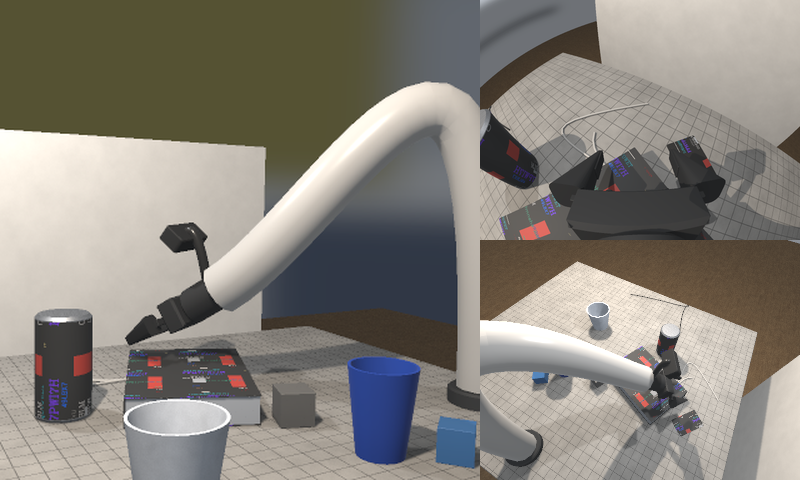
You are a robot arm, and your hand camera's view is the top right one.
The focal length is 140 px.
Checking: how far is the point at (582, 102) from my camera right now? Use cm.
26.8
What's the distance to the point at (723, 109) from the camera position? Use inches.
18.3
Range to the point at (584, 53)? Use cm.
240.8
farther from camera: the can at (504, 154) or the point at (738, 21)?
point at (738, 21)
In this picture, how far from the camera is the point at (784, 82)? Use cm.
25.4
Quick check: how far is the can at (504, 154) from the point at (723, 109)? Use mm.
595
